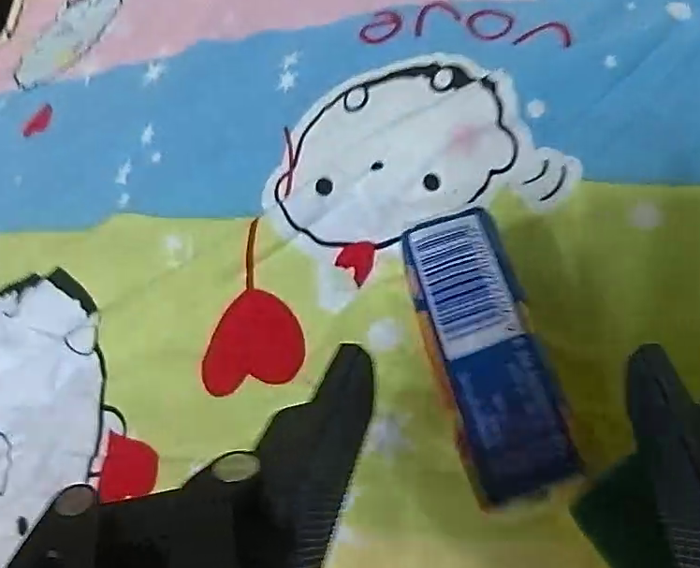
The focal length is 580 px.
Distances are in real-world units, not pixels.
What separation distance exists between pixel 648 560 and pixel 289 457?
0.083m

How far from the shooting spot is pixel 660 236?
172 mm

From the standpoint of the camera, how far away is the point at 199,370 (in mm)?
208

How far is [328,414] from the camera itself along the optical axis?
9.9 cm

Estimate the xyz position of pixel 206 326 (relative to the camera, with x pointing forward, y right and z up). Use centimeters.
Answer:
(21.6, -5.5, -1.7)

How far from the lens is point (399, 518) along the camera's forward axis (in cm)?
16.0

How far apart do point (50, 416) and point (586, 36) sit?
0.281m

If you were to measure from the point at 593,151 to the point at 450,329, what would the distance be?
109 millimetres

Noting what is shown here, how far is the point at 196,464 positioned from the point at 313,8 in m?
0.232

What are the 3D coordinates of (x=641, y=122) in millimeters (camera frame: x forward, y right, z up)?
(190, 108, 60)

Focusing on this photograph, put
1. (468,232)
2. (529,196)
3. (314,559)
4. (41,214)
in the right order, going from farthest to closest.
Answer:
(41,214) > (529,196) > (468,232) > (314,559)

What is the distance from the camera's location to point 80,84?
33.4cm

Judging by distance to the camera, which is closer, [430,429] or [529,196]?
[430,429]

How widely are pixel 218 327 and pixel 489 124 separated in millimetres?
128

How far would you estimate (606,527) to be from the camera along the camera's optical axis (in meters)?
0.114

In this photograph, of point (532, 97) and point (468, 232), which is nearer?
point (468, 232)

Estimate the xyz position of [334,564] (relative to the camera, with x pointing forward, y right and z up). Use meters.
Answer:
(0.160, -0.009, -0.084)

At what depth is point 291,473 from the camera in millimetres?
85

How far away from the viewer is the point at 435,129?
0.218m

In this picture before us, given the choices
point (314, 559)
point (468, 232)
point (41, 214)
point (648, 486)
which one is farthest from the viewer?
point (41, 214)

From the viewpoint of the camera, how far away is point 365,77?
0.813 feet

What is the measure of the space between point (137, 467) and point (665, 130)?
0.235 metres

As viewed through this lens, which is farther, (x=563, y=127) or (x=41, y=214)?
(x=41, y=214)
